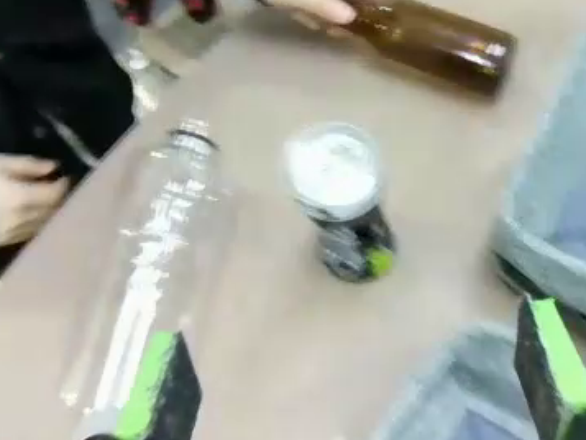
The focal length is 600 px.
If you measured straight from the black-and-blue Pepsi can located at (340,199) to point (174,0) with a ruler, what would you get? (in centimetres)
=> approximately 148.5 centimetres
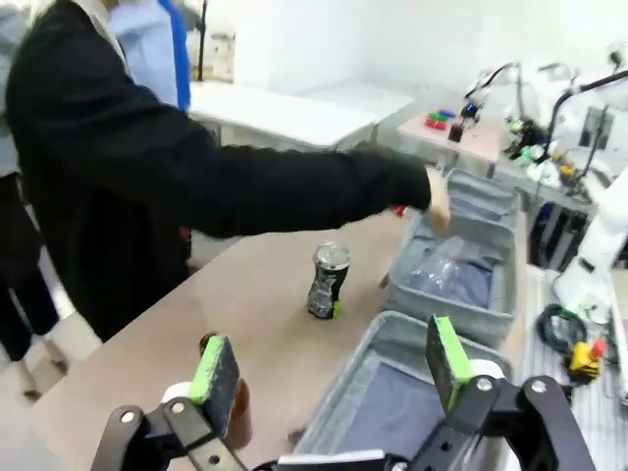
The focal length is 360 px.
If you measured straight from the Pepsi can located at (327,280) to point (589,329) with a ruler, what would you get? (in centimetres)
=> approximately 79.5 centimetres
